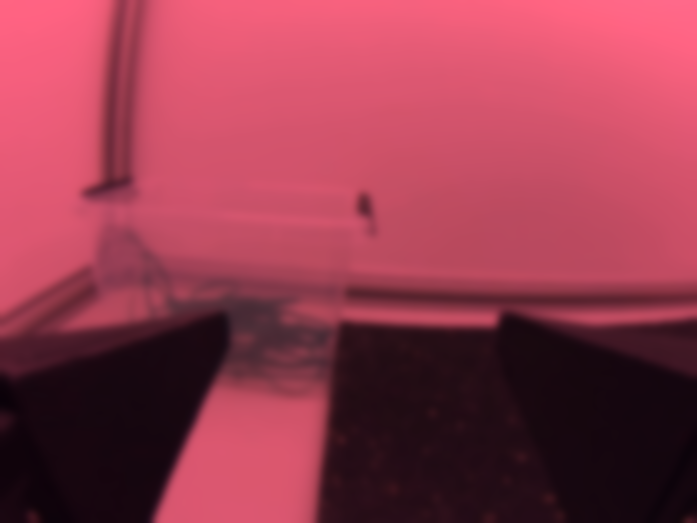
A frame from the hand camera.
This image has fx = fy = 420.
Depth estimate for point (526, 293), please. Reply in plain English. Around 0.612 m.
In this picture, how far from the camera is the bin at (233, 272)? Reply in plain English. I'd say 0.343 m.
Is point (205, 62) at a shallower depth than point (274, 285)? no
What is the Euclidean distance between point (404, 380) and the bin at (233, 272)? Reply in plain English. approx 0.197 m
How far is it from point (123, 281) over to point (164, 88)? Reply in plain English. The distance is about 0.370 m.
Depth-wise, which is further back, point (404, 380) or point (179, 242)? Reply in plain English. Point (404, 380), by depth.
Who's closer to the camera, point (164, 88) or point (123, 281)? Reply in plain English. Point (123, 281) sits closer.
